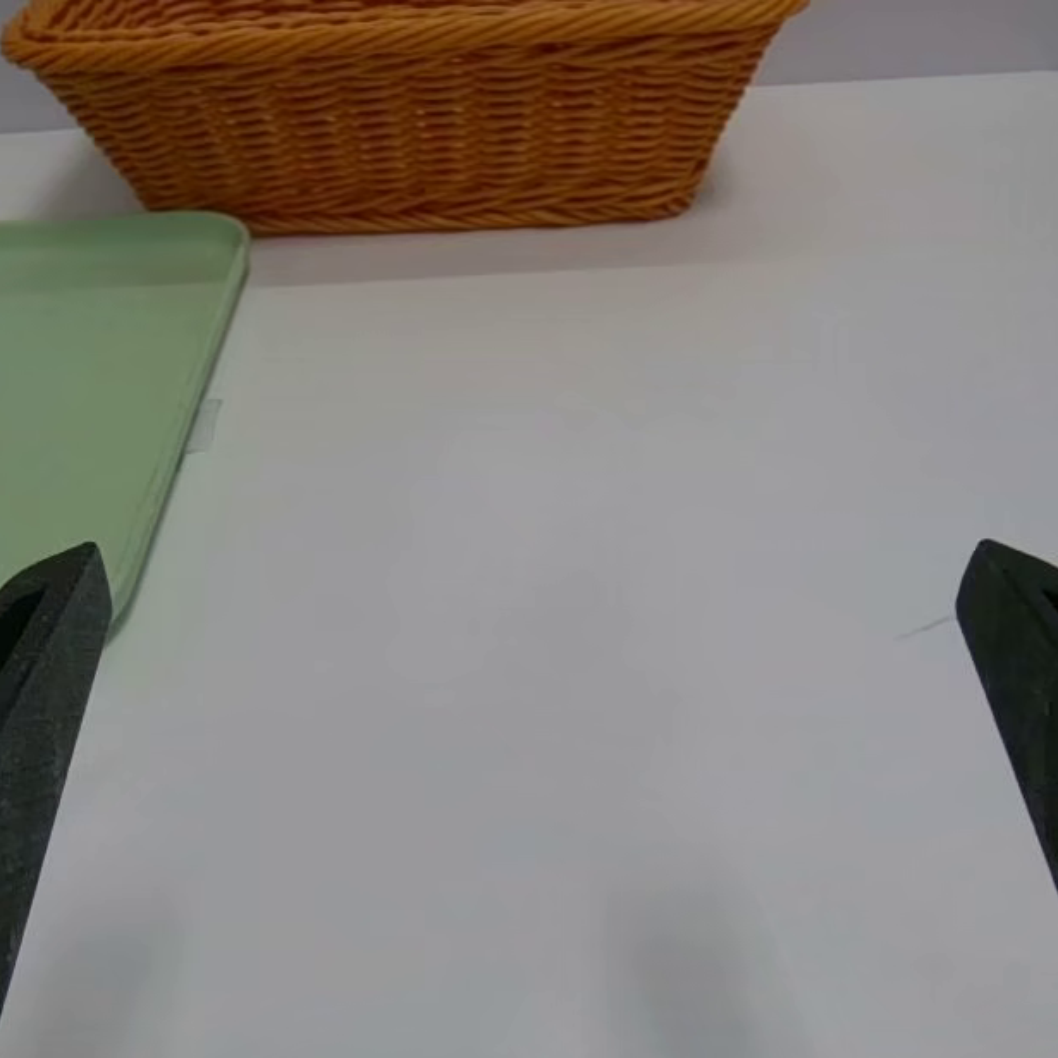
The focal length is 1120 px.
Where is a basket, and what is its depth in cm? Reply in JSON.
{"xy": [298, 114], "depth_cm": 40.3}
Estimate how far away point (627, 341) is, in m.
0.37
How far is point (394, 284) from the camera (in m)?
0.41
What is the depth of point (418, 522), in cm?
30.3
